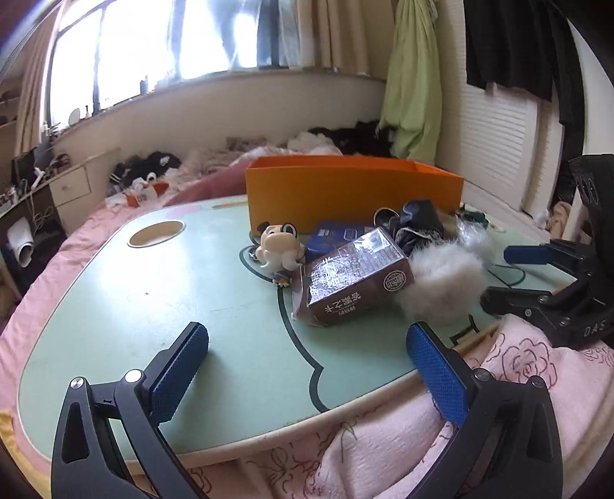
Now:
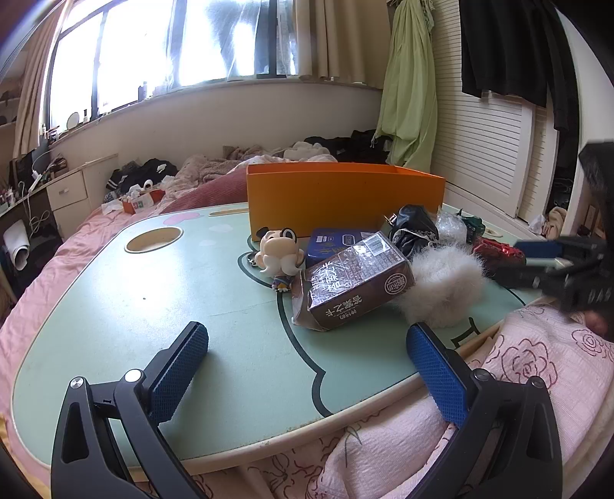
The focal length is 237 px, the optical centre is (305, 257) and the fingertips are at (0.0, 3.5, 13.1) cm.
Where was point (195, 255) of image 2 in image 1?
[197, 249]
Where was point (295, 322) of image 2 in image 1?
[295, 318]
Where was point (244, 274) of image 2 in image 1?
[246, 268]
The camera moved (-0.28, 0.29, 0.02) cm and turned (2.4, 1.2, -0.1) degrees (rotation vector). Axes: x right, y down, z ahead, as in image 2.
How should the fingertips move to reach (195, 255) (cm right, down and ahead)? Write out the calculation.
Same point in image 1: (197, 249)
Lens distortion: small
With the camera's turn undone = (197, 249) rotated by (-2.4, -1.2, 0.1) degrees = (191, 259)
Disparity in x = 191 - 195 = -4 px, too small to triangulate
Estimated depth: about 20.7 cm
Right of the camera: about -10.5 cm
Down from the camera: about -0.2 cm
Offset = (right, down, depth) - fingertips = (-10.5, -0.2, 20.7) - (0.0, 3.5, 13.1) = (-10.5, -3.7, 7.6) cm
Between the fingers? no
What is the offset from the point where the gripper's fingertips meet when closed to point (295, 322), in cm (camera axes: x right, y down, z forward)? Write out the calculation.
Same point in image 1: (295, 318)
Lens distortion: small
With the camera's turn undone = (295, 318) rotated by (-2.4, -1.2, 0.1) degrees = (290, 329)
Disparity in y = 329 - 322 = 7 px, too small to triangulate
Estimated depth: about 12.4 cm
Right of the camera = (x - centre x) * depth / focal length = (295 - 305) * 12.4 / 237 = -0.5 cm
Down from the camera = (y - centre y) * depth / focal length = (322 - 257) * 12.4 / 237 = 3.4 cm
Offset = (right, down, depth) - fingertips = (-0.5, 3.4, 12.4) - (0.0, 3.5, 13.1) = (-0.5, -0.1, -0.7) cm
Between the fingers? yes
